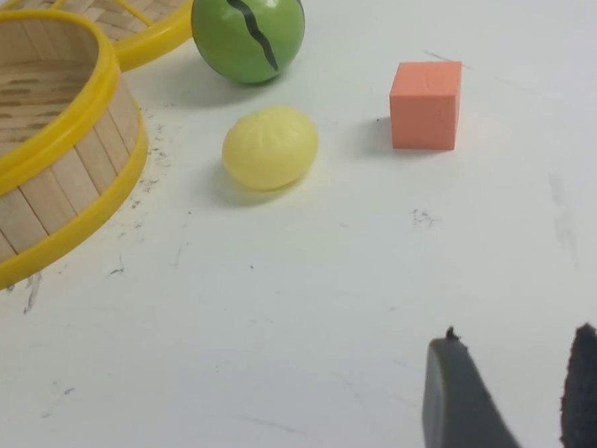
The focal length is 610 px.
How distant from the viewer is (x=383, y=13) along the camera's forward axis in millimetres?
452

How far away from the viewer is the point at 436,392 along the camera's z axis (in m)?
0.095

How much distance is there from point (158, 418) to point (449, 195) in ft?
0.562

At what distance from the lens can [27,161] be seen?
0.292 metres

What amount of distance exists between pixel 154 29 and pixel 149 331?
0.883 feet

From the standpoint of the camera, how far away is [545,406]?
8.55 inches

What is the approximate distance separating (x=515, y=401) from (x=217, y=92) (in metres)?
0.288

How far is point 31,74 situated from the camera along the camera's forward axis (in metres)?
0.425

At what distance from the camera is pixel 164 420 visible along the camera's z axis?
0.798ft

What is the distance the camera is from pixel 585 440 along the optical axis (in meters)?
0.103

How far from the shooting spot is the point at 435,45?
1.331ft

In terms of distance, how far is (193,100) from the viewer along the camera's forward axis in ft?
1.387

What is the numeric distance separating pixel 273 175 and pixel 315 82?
0.114 metres

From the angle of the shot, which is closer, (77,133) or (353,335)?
(353,335)

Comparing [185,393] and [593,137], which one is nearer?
[185,393]

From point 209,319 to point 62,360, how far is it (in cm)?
7.1

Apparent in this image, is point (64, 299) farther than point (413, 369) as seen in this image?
Yes

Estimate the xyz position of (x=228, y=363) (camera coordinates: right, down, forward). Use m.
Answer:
(-0.030, 0.060, 0.257)

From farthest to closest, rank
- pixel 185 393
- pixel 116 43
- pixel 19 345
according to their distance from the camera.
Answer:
1. pixel 116 43
2. pixel 19 345
3. pixel 185 393

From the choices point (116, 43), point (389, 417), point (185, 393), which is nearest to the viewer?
point (389, 417)

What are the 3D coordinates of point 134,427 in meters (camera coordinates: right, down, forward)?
(-0.066, 0.083, 0.243)

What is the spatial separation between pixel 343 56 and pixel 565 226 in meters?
0.206

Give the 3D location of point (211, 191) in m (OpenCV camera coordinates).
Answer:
(-0.050, -0.018, 0.345)
